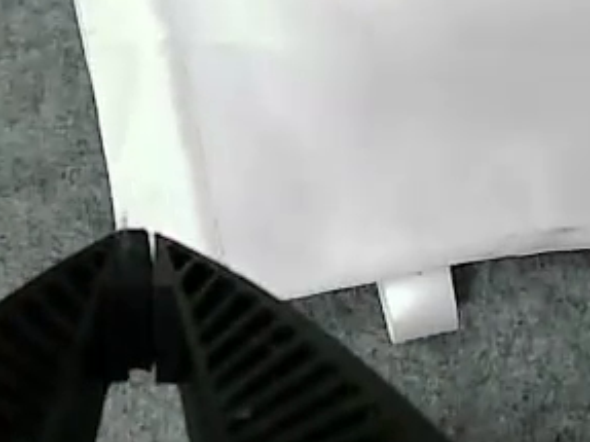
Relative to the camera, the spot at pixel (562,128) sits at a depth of 19.7 centimeters.
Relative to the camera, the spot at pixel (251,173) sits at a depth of 19.7 centimeters.
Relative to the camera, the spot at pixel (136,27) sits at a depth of 19.5 centimeters.
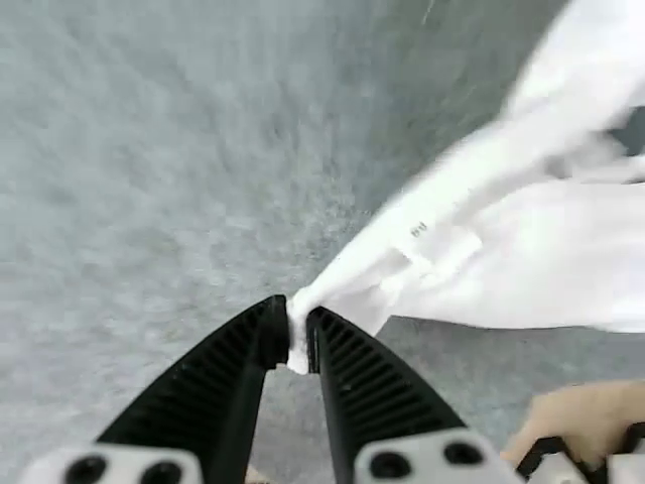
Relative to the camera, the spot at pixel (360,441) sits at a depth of 8.2 centimeters.
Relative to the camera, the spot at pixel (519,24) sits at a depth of 18.1 centimeters.
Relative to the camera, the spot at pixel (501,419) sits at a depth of 25.6 centimeters.
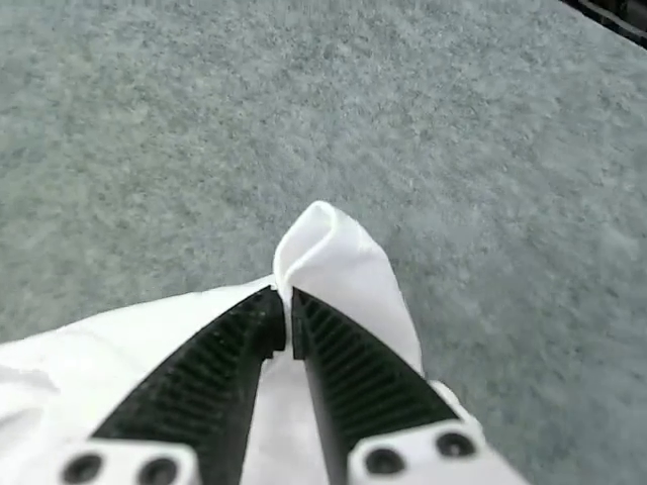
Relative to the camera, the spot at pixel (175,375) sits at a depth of 9.5 centimeters.
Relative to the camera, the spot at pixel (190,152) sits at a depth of 17.3 centimeters.
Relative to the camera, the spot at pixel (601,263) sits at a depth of 17.9 centimeters.
